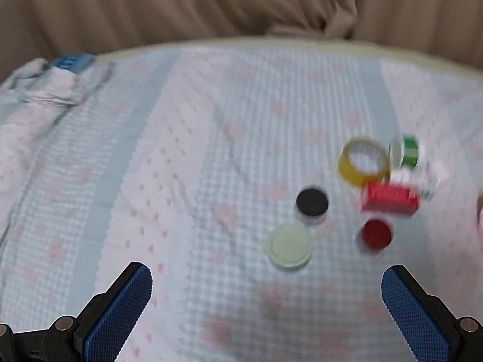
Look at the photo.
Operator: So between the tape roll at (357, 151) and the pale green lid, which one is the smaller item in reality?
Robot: the pale green lid
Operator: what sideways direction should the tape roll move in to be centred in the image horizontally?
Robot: left
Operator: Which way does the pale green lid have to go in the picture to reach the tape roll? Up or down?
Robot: up
